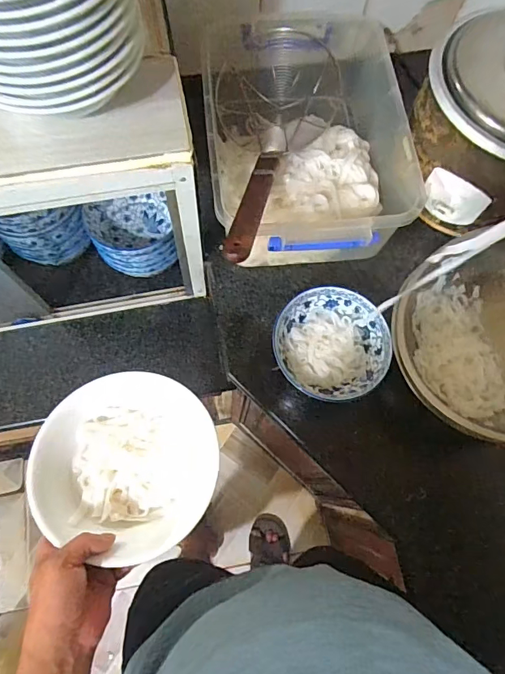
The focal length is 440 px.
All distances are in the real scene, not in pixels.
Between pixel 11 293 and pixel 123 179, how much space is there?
0.408m

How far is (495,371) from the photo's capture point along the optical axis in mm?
654

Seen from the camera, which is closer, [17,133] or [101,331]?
[17,133]

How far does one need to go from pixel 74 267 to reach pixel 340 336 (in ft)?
1.796

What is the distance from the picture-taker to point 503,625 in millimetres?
597

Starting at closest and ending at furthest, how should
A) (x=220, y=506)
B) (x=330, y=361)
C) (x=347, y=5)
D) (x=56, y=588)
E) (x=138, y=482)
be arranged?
(x=56, y=588), (x=138, y=482), (x=330, y=361), (x=347, y=5), (x=220, y=506)

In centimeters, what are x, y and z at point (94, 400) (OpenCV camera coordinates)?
(-18.8, 7.6, 53.0)

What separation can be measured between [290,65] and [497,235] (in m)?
0.550

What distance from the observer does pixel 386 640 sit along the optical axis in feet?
0.902

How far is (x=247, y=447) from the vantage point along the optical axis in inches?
50.72

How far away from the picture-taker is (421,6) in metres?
0.841

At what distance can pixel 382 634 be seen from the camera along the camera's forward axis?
285mm

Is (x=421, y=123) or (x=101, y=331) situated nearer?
(x=421, y=123)

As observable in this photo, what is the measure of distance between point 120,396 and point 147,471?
9.7cm

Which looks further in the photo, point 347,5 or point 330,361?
point 347,5

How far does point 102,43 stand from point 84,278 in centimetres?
52.4

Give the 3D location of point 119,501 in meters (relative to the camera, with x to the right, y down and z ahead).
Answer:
(-0.148, 0.183, 0.495)

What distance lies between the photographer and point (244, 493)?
1.254 meters

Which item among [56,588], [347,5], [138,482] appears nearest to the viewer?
[56,588]

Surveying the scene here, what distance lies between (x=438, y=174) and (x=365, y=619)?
0.612 m

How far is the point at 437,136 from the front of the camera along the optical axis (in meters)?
0.644

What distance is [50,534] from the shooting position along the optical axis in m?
0.447

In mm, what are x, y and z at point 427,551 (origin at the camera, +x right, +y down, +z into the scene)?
(251, 308, 639)
